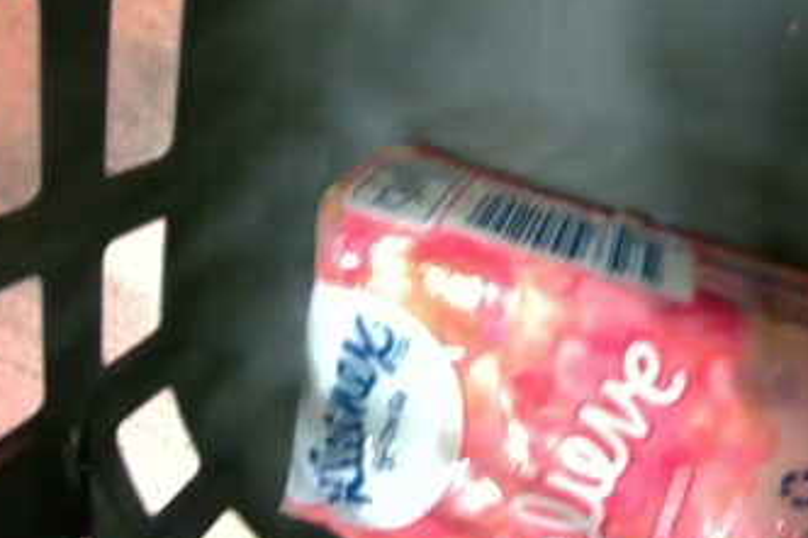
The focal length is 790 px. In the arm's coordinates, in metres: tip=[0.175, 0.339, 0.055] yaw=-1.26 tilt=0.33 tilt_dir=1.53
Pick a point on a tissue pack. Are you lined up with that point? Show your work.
Tissue pack: at (592, 402)
Going straight down, the gripper lands at: (480, 442)
Gap right in the image: about 0.014 m
Gap up in the image: about 0.008 m
Image right, in the arm's axes = (cos(yaw), sin(yaw)) = (cos(-1.26), sin(-1.26)) = (0.306, -0.952)
Image up, in the arm's axes = (-sin(yaw), cos(yaw)) = (0.952, 0.306)
Move = gap right * image right + gap up * image up = 0.014 * (0.306, -0.952) + 0.008 * (0.952, 0.306) = (0.012, -0.011) m
Target = tip + move = (0.175, 0.339) + (0.012, -0.011) = (0.187, 0.328) m
Length of the move = sqrt(0.012^2 + (-0.011)^2) = 0.016 m
Lined up (within 0.02 m)? 0.016 < 0.02, so yes
